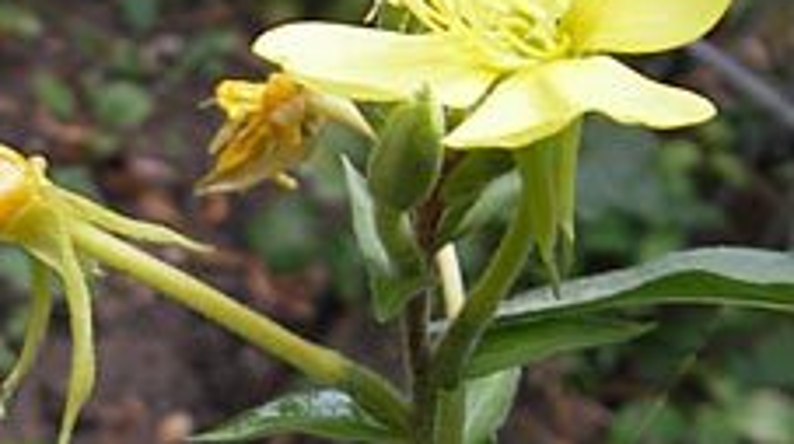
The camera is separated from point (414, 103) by 297 millimetres.
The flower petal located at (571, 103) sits 289 millimetres from the camera.
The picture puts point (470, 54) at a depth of 308 millimetres.
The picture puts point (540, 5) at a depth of 317 millimetres.
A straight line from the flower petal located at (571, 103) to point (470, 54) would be 23 millimetres long.
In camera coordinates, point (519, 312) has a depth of 320 millimetres.
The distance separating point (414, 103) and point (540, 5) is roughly 29 millimetres.
